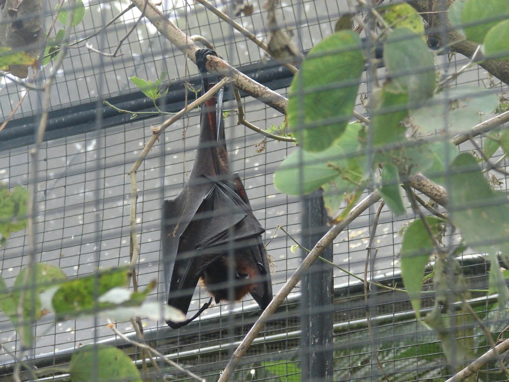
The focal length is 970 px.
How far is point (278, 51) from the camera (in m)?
0.812
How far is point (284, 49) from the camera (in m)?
0.812
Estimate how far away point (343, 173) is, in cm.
81.4
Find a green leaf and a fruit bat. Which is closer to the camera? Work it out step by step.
Green leaf: at (325, 91), depth ≈ 78.3 cm
Fruit bat: at (212, 225), depth ≈ 130.8 cm
Compare the depths: 78.3 < 130.8
Closer to the camera: green leaf
